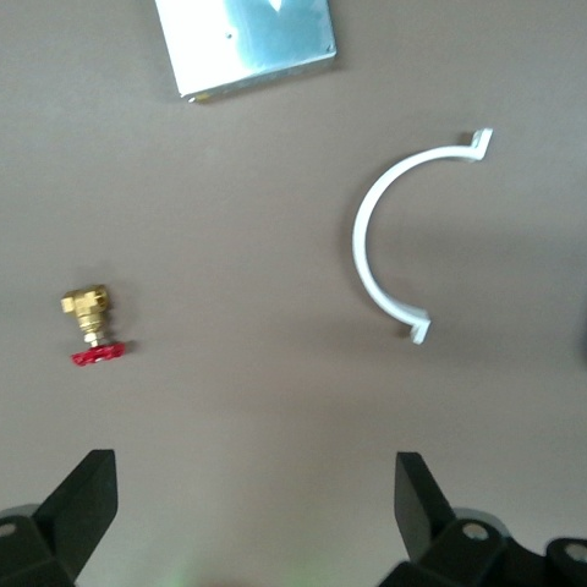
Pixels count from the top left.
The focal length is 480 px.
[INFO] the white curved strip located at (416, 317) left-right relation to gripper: right
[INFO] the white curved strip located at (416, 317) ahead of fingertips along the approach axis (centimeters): 29
